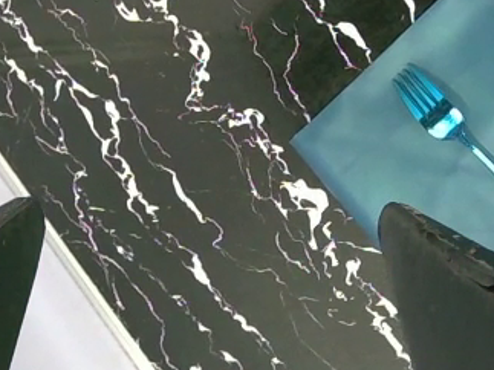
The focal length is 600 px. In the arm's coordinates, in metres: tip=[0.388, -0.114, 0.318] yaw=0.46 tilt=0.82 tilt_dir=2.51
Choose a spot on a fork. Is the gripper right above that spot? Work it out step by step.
Fork: pixel (421, 95)
Spot straight below the gripper: (405, 105)
Gap right in the picture ≈ 0.009 m
Gap up in the picture ≈ 0.008 m
Picture right, in the arm's axes = (cos(yaw), sin(yaw)) = (cos(0.46), sin(0.46)) = (0.896, 0.444)
Picture up, in the arm's axes = (-sin(yaw), cos(yaw)) = (-0.444, 0.896)
Move = gap right * picture right + gap up * picture up = 0.009 * (0.896, 0.444) + 0.008 * (-0.444, 0.896) = (0.005, 0.011) m
Goal = tip + move = (0.388, -0.114) + (0.005, 0.011) = (0.393, -0.103) m
Distance to move = sqrt(0.005^2 + 0.011^2) = 0.012 m
Lined up (within 0.02 m)? 0.012 < 0.02, so yes
